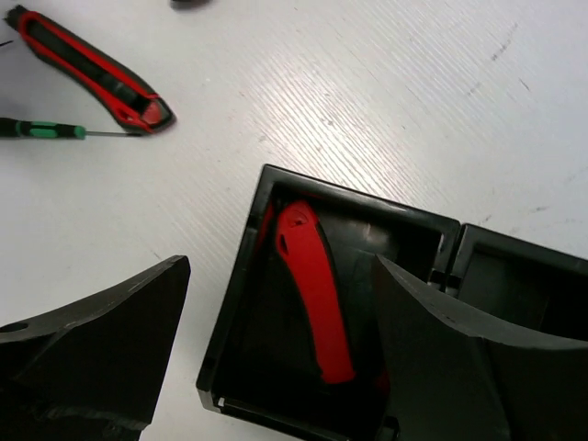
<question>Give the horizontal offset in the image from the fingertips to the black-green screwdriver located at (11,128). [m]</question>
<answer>left 0.227</answer>
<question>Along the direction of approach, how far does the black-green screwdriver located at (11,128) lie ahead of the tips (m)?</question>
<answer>0.163</answer>
